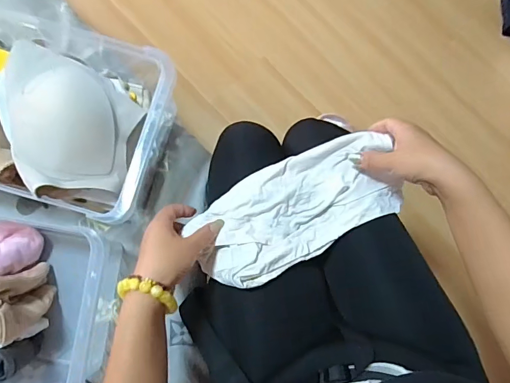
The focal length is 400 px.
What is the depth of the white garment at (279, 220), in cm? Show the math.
Edge pixels: (183, 237), (381, 134)
True size ~ 29.0 cm
Apparent size = sqrt((381 - 183)**2 + (237 - 134)**2) = 223 px
Depth = focal length * true size / apparent size = 400 * 29.0 / 223 = 52.0 cm
